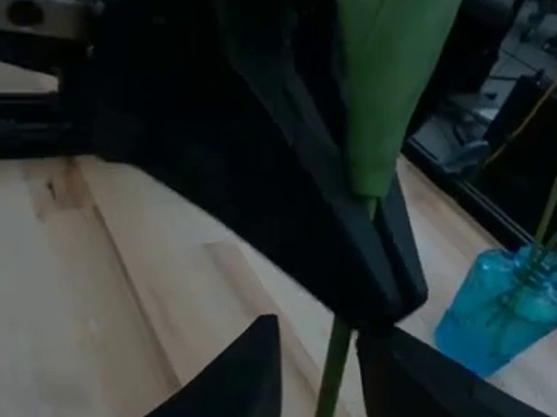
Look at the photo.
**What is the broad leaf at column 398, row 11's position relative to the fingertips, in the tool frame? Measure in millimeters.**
right 10 mm, then up 65 mm, then back 5 mm

